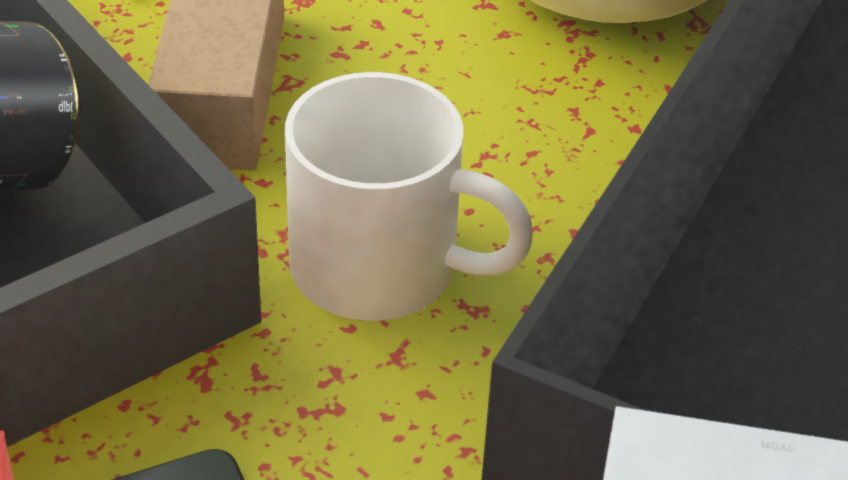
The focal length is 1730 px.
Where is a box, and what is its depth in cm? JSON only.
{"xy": [220, 72], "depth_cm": 80.7}
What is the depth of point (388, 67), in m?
0.888
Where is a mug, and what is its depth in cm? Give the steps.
Position in the image: (387, 224)
Edges: (337, 77), (434, 300)
Span in pixels = sqrt((434 - 337)^2 + (300 - 77)^2) = 243 px
Actual span: about 10.7 cm
Depth = focal length * actual span / span in pixels = 1730 * 10.7 / 243 = 76.2 cm
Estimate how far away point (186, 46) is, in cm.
82.0
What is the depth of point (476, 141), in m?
0.849
